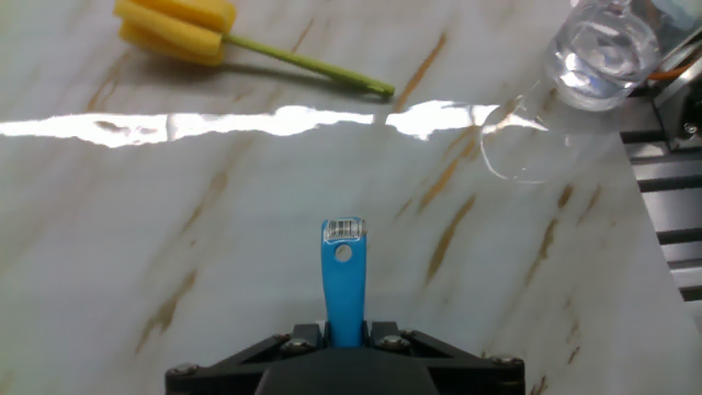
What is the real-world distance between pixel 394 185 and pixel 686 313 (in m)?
0.21

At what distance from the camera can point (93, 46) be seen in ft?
1.19

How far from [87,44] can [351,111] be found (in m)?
0.20

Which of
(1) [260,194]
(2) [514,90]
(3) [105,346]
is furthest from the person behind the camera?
(2) [514,90]

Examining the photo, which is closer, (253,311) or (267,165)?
(253,311)

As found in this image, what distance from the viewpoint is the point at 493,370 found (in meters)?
0.12

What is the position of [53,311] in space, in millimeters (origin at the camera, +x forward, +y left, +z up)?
(295, 178, -70)

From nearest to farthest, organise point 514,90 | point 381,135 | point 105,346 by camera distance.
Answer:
point 105,346, point 381,135, point 514,90

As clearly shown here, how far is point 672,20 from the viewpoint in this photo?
1.054 ft

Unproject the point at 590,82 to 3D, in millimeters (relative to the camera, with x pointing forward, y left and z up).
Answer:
(361, -171, 80)

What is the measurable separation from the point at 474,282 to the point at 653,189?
0.506 feet

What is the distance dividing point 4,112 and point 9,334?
0.15 m

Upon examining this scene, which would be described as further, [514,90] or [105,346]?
[514,90]

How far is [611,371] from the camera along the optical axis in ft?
1.01

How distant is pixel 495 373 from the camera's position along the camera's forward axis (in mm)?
119

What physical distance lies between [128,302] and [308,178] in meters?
0.14

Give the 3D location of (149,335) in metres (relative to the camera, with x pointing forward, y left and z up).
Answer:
(0.294, 0.121, -0.084)

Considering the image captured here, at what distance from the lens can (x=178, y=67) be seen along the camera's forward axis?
361 millimetres

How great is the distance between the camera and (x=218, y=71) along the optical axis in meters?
0.36

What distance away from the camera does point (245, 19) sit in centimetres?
38.3

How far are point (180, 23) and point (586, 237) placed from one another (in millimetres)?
307

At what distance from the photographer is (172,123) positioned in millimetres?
344

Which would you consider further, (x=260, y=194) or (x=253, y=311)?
(x=260, y=194)
